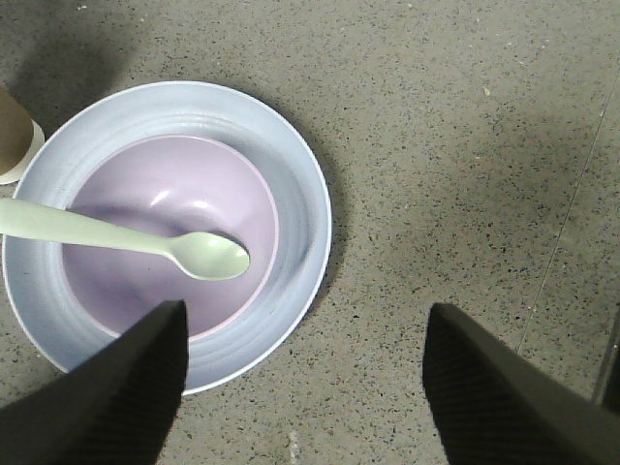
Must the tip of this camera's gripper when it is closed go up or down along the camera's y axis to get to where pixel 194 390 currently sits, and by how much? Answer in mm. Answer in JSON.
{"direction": "down", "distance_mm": 77}

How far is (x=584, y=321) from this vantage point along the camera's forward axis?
341 mm

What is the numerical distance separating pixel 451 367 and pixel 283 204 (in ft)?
0.865

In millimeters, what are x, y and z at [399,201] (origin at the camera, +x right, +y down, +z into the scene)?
(68, -11, 371)

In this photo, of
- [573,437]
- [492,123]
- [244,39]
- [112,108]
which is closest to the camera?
[573,437]

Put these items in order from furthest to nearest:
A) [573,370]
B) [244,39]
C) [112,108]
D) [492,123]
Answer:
[244,39] → [492,123] → [112,108] → [573,370]

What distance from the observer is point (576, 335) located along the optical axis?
337 mm

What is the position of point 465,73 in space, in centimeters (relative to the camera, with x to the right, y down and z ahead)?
(13.1, -12.1, 41.1)

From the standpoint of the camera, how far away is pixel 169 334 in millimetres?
100

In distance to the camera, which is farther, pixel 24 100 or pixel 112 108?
pixel 24 100

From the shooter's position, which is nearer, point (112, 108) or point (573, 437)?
point (573, 437)

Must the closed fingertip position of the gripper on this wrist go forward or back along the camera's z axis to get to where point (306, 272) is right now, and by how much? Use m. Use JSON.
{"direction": "forward", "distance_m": 0.215}

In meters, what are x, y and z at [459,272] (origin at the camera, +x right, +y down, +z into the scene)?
(0.109, 0.042, 0.352)

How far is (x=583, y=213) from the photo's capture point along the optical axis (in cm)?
36.8

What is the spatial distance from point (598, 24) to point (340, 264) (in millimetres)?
320

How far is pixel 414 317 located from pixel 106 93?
1.006 feet

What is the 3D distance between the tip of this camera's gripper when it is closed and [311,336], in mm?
224

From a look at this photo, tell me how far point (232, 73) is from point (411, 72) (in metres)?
0.152

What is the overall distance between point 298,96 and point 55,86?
8.05 inches

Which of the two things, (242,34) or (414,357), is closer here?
(414,357)

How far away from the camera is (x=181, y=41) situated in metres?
0.424

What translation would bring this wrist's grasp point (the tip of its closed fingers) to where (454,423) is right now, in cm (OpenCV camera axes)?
(3.0, 1.3, -2.0)

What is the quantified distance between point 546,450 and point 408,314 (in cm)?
28.3

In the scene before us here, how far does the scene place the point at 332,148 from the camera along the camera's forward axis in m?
0.387

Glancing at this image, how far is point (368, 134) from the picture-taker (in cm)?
39.1

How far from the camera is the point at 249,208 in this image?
0.338 metres

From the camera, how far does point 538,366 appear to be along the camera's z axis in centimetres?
33.1
